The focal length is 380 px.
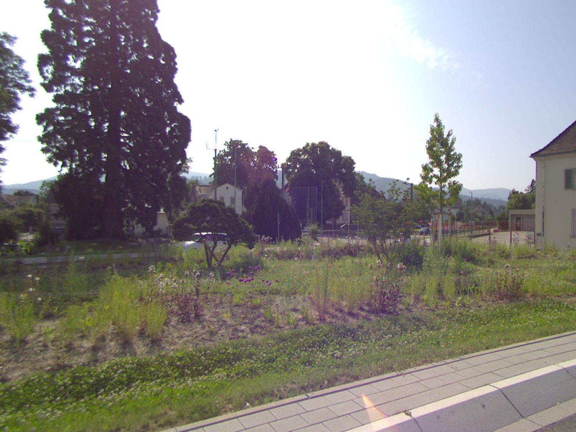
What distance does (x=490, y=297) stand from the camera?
721cm

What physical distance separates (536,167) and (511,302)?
3456 centimetres

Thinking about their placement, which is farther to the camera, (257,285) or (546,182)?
(546,182)

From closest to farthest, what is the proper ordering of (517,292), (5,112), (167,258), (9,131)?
(517,292)
(167,258)
(5,112)
(9,131)

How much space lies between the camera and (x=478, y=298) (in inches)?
286

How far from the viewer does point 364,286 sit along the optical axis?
6.74 metres

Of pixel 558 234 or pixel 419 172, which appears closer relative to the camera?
pixel 419 172

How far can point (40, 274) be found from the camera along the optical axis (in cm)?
1040

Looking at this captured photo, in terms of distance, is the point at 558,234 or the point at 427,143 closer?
the point at 427,143

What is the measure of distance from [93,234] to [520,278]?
112ft

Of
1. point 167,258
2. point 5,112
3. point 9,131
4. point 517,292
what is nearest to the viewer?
point 517,292

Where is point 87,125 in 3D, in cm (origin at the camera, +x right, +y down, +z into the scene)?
(-1637, -711, 3160)

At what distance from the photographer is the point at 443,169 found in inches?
616

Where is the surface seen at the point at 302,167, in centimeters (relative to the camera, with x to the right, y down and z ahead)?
(299, -950, 7645)

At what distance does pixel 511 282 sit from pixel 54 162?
35.8 metres

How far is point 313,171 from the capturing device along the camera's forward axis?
7745cm

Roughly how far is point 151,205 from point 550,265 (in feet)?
109

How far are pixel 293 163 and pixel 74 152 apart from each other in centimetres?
4859

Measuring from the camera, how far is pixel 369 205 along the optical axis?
11957 millimetres

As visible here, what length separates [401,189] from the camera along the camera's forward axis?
1169cm

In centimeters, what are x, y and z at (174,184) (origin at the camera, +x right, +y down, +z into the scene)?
(-1131, -299, 3800)

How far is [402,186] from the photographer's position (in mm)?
12067

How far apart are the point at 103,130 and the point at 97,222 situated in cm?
786
